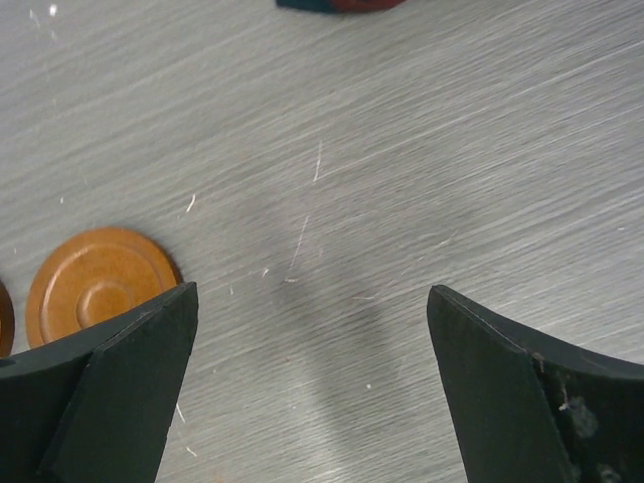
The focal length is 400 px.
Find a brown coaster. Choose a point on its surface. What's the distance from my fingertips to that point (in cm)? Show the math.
Where the fingertips would meet: pixel (310, 293), depth ≈ 14.9 cm
Brown coaster: pixel (106, 271), depth ≈ 26.5 cm
Forward = object depth - fingertip depth = 26.5 - 14.9 = 11.6 cm
Right of the fingertips ≈ -14.0 cm
Down from the fingertips ≈ -0.1 cm
Distance = √(forward² + right² + down²) = √(11.6² + (-14.0)² + (-0.1)²) = 18.2 cm
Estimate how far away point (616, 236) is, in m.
0.231
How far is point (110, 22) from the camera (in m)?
0.307
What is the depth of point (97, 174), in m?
0.286
